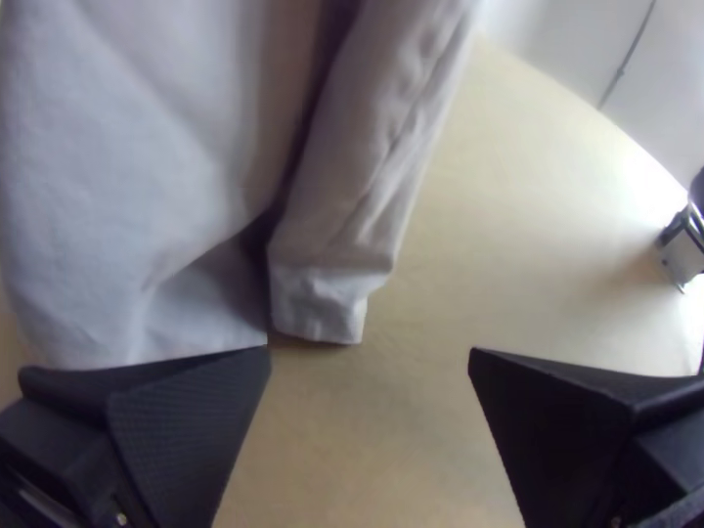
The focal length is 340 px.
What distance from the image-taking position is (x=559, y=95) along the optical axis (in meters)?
0.448

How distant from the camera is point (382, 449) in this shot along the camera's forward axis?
163 mm

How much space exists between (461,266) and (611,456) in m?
0.197

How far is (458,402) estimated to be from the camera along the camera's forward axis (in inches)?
7.08

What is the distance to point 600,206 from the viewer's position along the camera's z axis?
0.966 feet

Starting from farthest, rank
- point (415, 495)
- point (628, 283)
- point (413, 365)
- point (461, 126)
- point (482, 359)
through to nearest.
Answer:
point (461, 126), point (628, 283), point (413, 365), point (415, 495), point (482, 359)

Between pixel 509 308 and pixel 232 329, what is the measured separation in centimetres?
18.1

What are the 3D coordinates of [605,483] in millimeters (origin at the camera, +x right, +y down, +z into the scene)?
(47, 41, 39)

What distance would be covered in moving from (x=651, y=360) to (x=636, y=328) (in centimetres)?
3.5

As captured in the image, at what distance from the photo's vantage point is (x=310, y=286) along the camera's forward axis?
0.168 meters

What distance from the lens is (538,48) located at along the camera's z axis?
1.310 metres

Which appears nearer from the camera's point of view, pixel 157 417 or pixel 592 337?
pixel 157 417

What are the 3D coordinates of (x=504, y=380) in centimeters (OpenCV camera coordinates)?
(4.1, 3.2, 8.2)

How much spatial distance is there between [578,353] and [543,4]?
5.974ft

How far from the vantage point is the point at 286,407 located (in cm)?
17.1

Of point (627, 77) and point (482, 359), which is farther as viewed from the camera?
point (627, 77)

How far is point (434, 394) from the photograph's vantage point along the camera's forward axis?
18.2 centimetres

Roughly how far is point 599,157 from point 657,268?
179 millimetres

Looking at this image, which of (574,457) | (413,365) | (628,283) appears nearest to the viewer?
(574,457)

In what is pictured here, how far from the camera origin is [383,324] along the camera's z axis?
0.203 meters

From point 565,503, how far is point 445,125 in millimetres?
346

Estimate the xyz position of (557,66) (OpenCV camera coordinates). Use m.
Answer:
(1.050, -1.035, 1.289)

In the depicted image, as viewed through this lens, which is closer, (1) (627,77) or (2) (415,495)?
(2) (415,495)
